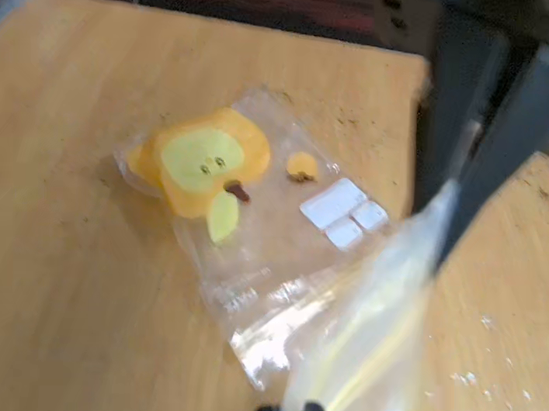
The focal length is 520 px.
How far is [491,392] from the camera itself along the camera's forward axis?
0.35m

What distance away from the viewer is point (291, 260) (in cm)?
39.8

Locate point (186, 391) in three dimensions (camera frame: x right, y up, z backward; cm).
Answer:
(-5.2, -10.1, -32.8)

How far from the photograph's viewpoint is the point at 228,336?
13.89 inches

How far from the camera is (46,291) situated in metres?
0.36

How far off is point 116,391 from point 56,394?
33mm

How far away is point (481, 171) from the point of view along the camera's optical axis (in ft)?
0.52

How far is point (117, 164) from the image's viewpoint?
1.447ft

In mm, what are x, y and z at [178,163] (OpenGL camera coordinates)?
(-74, 33, -409)

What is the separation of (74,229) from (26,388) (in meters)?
0.11

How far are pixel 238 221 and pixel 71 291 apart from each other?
128mm

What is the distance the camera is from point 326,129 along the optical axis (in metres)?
0.51

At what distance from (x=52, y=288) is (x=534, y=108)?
1.038 feet

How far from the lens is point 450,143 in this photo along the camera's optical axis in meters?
0.16

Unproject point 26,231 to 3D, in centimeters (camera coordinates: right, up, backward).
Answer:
(-18.0, -1.6, -38.8)

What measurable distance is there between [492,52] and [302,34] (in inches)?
21.36

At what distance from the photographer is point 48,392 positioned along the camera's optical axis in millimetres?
318
